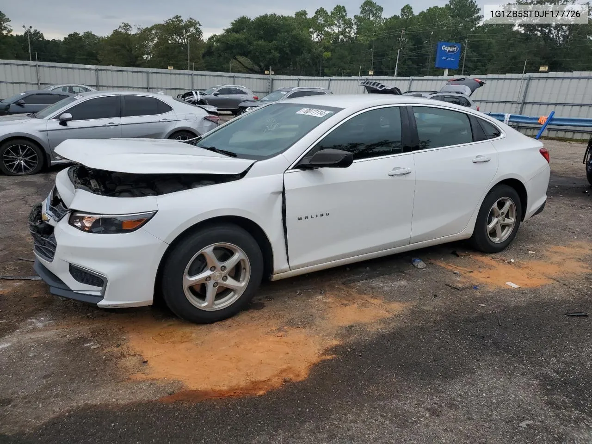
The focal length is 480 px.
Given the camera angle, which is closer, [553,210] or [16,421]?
[16,421]

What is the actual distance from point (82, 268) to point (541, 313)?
3.52 metres

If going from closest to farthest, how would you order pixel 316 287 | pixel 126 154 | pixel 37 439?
pixel 37 439
pixel 126 154
pixel 316 287

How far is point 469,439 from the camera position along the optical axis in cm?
244

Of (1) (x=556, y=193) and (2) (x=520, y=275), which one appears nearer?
(2) (x=520, y=275)

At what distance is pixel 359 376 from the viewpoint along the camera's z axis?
2.95 m

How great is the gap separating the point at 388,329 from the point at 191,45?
74.2m

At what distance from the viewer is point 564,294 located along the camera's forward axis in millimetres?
4285

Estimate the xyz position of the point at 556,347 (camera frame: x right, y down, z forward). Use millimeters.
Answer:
(1838, 887, 3365)

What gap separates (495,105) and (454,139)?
20.8 meters

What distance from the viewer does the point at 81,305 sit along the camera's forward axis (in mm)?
3758

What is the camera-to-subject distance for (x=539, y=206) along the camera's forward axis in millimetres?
5469

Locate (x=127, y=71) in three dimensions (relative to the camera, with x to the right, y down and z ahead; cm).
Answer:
(-1049, -937, 2964)

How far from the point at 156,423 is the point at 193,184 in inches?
64.5

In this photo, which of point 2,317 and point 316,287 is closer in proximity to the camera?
point 2,317

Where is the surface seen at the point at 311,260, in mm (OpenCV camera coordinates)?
(129, 308, 3852)

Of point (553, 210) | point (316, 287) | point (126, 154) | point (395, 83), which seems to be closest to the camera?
point (126, 154)

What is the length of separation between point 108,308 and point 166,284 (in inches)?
16.3

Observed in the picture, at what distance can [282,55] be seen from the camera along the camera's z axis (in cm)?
7262

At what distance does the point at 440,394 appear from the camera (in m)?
2.79

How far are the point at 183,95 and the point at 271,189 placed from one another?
23513 mm

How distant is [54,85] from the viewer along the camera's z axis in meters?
22.0

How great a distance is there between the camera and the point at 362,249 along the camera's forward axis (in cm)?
412
